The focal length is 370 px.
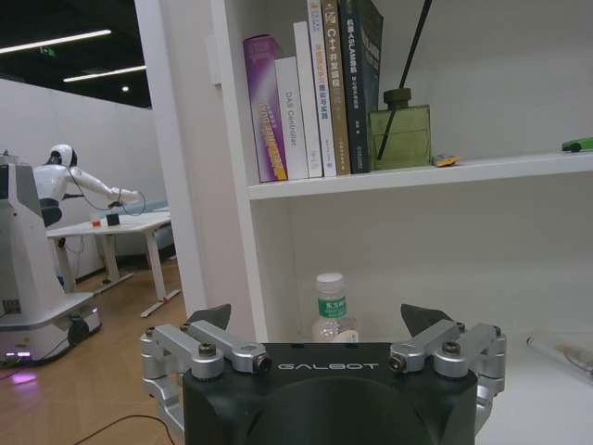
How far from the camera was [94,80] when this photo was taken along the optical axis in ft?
18.070

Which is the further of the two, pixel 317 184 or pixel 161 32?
pixel 161 32

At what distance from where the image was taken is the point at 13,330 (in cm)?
226.1

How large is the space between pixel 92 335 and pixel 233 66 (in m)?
2.803

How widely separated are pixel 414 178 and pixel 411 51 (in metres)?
0.225

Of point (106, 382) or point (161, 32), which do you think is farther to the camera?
point (106, 382)

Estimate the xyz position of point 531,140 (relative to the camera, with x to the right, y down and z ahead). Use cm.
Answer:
(40.6, -15.2, 62.9)

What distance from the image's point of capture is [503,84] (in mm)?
620

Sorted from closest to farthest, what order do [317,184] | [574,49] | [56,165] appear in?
[317,184] < [574,49] < [56,165]

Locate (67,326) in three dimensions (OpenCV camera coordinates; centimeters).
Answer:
(-156.0, 66.7, 243.4)

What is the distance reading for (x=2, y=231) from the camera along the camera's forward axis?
219.7cm

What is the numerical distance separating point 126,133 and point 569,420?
212.32 inches

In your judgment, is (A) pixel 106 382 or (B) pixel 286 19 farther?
(A) pixel 106 382

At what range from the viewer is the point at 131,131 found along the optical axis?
498.3 cm

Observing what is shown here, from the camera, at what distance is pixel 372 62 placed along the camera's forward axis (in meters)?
0.596

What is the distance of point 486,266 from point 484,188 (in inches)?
5.81

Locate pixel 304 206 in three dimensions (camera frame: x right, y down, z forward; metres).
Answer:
(0.012, -0.043, 0.722)

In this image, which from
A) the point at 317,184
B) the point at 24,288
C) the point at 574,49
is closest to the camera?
the point at 317,184

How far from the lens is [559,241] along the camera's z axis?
65.2 centimetres

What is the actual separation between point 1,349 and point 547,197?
300.9 cm

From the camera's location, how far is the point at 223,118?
2.373 ft

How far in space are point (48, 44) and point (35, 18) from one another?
33.0cm

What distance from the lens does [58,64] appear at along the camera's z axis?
5.248 metres
